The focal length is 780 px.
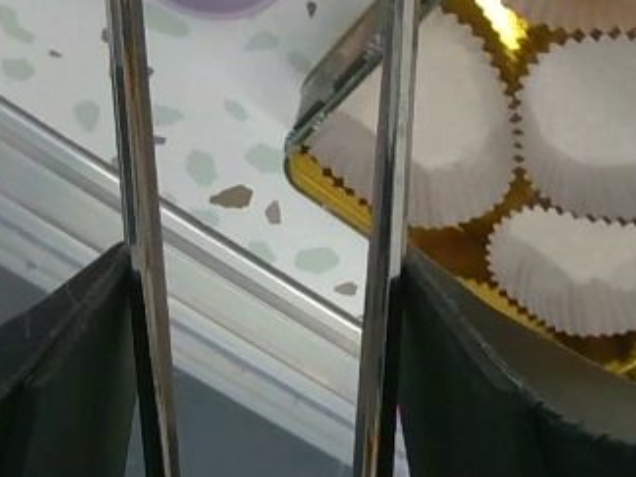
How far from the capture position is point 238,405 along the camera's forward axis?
43.0 centimetres

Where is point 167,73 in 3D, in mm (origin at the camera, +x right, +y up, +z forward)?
(-62, 68, 309)

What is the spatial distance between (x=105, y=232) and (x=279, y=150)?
0.328ft

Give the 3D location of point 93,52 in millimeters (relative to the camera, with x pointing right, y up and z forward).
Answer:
(-92, 76, 307)

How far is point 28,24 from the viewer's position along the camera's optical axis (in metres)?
0.30

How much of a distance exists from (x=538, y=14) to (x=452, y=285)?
0.16 metres

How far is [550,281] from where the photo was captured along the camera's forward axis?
336 millimetres

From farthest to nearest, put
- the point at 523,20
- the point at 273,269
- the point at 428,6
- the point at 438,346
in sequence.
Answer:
1. the point at 273,269
2. the point at 523,20
3. the point at 428,6
4. the point at 438,346

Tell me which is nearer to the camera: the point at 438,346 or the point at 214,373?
the point at 438,346

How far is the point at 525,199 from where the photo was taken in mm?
293

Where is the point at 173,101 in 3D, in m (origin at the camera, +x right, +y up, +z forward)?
(-0.061, 0.058, 0.317)

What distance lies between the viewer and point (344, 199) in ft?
0.95

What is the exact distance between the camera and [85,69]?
31.2 cm

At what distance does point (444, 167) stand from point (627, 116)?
0.07 metres

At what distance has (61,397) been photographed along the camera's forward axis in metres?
0.09

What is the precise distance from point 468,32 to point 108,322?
0.611 feet

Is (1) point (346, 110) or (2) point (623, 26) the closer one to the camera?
(2) point (623, 26)

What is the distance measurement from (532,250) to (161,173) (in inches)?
6.37

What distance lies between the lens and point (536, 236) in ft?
1.02

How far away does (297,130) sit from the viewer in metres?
0.27

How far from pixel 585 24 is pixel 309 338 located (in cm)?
21.0

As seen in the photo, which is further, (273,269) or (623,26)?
(273,269)

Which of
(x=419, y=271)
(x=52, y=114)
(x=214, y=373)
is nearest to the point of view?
(x=419, y=271)
